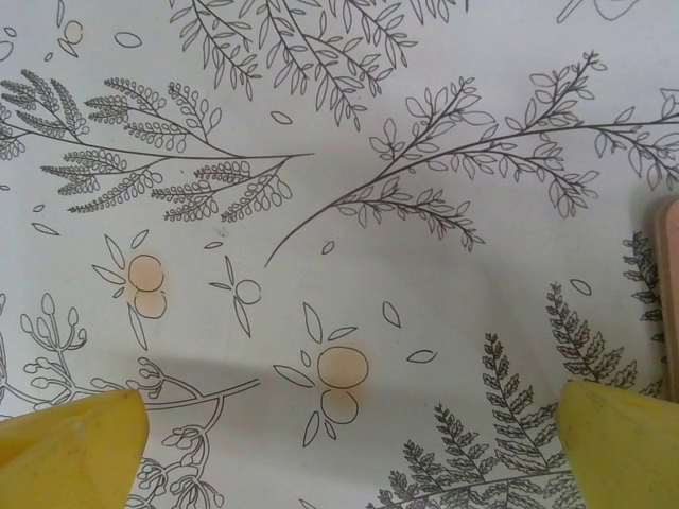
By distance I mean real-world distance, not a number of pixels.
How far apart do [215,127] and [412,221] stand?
0.055 metres

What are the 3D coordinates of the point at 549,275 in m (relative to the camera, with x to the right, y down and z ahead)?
(0.046, 0.005, 0.093)

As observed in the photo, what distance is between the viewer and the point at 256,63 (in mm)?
102

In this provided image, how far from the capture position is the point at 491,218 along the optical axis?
94 millimetres

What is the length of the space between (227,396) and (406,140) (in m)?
0.079

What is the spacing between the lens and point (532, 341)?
0.310ft

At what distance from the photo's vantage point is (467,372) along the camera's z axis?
0.320 feet

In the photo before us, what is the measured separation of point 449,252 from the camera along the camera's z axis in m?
0.096

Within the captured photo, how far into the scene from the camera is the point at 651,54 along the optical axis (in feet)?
0.285

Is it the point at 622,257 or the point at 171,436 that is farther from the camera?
the point at 171,436

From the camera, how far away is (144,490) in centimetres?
11.5

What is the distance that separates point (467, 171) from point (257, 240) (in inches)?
2.10

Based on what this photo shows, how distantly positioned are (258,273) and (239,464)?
0.052 meters

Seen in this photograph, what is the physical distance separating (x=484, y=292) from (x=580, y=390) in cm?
2.8

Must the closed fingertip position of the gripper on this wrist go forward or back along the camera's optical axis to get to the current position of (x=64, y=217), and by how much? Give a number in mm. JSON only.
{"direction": "forward", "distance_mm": 20}

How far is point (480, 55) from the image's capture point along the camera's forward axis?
0.304 ft

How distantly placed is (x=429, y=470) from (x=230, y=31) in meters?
0.119

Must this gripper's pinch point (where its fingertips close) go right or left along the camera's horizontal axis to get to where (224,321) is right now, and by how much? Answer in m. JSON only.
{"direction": "left", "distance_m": 0.033}

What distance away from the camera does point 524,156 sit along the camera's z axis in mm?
92

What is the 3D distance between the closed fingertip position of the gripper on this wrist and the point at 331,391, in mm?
11

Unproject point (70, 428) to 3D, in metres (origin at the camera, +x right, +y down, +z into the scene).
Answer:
(-0.048, 0.031, 0.072)

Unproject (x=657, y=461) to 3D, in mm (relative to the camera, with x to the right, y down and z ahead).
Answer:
(50, 33, 65)

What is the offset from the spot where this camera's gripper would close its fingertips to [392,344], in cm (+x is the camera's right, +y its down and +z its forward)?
(1.0, -1.3, 0.6)
